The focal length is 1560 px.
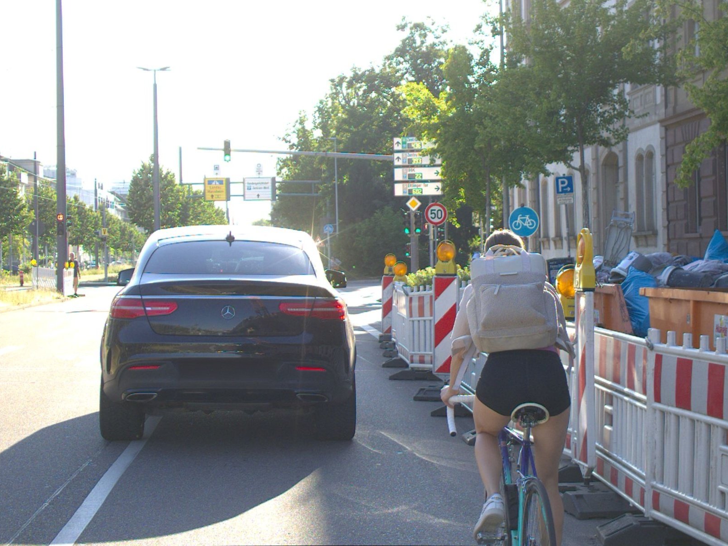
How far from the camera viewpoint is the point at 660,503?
8.04 m

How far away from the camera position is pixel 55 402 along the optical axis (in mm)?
15506

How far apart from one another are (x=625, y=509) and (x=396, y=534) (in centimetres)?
138

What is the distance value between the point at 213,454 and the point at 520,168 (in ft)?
90.5

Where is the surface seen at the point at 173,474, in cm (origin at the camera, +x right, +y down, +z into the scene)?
(-130, 137, 1060)

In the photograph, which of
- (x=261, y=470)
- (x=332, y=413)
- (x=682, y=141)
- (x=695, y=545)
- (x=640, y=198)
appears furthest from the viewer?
(x=640, y=198)

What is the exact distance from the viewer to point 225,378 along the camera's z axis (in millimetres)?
11222

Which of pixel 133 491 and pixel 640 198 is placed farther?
pixel 640 198

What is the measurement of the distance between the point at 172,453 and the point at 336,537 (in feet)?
11.8

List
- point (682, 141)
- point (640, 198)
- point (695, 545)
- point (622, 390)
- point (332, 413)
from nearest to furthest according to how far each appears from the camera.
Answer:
point (695, 545) → point (622, 390) → point (332, 413) → point (682, 141) → point (640, 198)

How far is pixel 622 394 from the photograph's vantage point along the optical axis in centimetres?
927

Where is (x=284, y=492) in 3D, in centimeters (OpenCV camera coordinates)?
(-50, 137, 979)

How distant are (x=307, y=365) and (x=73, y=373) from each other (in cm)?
863

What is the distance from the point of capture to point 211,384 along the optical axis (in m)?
11.2

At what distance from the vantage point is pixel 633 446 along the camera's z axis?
8935mm

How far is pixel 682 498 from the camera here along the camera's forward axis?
25.7ft

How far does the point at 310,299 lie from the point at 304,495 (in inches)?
75.9

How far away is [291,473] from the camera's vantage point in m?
10.6

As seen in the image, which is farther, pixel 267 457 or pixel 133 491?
pixel 267 457

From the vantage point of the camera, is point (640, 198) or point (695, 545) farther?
point (640, 198)

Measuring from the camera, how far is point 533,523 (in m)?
5.87

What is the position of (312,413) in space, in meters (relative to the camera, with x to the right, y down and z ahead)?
(-0.40, 1.09, 12.21)

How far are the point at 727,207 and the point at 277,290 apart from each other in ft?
76.8
